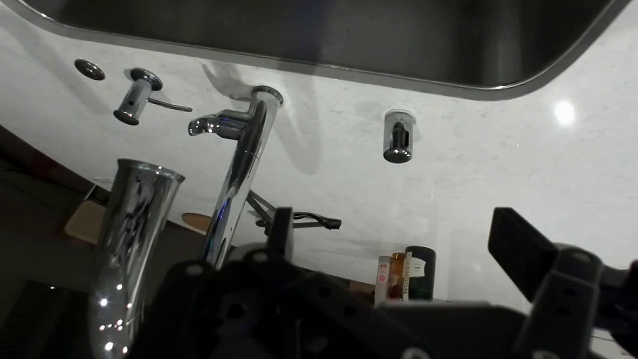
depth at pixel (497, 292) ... 1397 mm
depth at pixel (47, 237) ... 4568 mm
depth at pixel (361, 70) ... 506 mm
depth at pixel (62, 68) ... 631 mm
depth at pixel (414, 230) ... 984 mm
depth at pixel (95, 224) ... 2935 mm
